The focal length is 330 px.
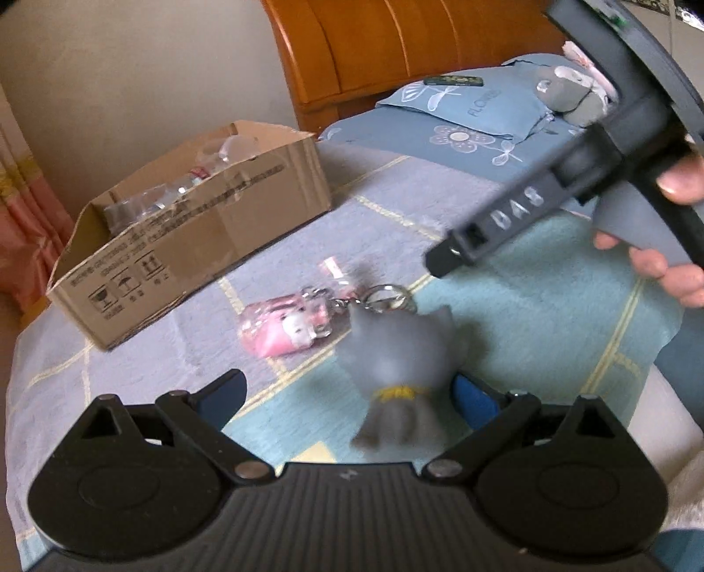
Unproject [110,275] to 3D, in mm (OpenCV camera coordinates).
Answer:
(-175, -15, 195)

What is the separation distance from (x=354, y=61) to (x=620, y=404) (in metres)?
0.935

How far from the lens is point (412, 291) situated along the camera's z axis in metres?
0.208

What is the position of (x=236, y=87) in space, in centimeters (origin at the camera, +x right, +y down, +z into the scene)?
(-32.2, -60.1, 76.7)

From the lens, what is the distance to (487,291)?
194 millimetres

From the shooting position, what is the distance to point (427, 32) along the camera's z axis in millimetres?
775

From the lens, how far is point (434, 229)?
0.811 ft

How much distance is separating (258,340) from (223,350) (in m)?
0.043

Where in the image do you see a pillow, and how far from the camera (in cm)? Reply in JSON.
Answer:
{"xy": [475, 106], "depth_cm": 61.9}

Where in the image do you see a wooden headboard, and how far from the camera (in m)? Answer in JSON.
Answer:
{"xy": [418, 44], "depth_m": 0.786}

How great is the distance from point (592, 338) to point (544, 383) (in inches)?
1.83

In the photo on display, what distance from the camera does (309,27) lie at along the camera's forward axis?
2.060ft

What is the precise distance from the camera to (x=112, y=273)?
195mm

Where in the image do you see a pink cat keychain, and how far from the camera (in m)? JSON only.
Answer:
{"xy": [286, 328], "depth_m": 0.176}

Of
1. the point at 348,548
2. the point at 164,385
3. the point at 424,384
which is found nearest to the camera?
the point at 348,548

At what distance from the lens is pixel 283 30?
0.607 metres

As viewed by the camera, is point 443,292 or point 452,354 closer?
point 452,354

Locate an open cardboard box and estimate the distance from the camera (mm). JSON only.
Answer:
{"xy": [189, 229], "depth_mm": 220}

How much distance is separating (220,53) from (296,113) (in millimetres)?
303

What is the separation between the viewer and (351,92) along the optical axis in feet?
2.530

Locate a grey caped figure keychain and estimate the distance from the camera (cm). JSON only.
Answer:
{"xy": [398, 365], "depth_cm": 12.8}

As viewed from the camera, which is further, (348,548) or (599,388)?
(599,388)
